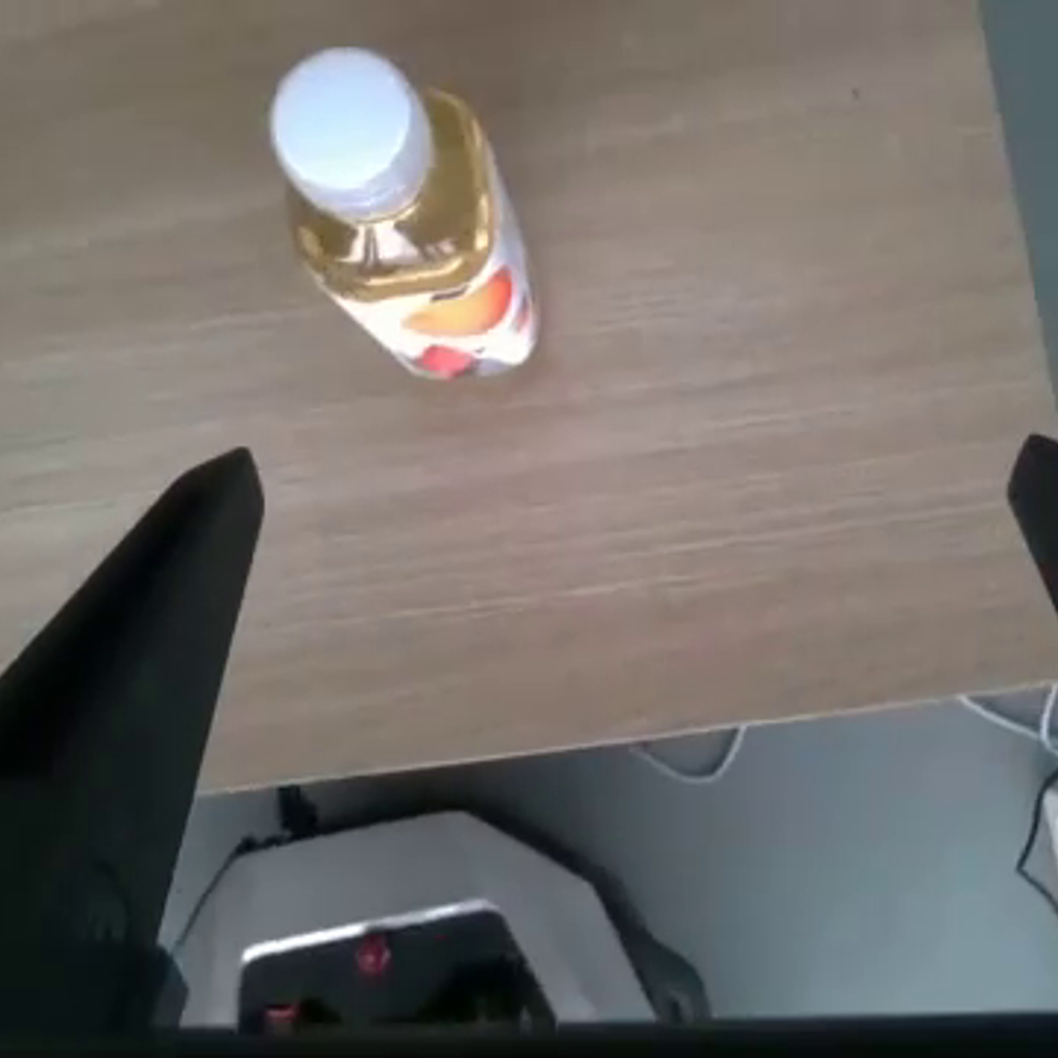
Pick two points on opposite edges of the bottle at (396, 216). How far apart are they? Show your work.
Physical size ≈ 6.2 cm
Edges: (297, 249), (498, 183)
Size in the image = √((498 − 297)² + (249 − 183)²) = 212 px
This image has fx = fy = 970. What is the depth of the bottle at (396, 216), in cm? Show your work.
Depth = focal length × physical size / size in the image = 970 × 6.2 / 212 = 28.4 cm
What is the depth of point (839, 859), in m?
1.122
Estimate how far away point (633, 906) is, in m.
1.131
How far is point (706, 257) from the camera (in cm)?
40.4
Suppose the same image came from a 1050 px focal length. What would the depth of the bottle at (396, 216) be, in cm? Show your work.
Depth = focal length × physical size / size in the image = 1050 × 6.2 / 212 = 30.7 cm
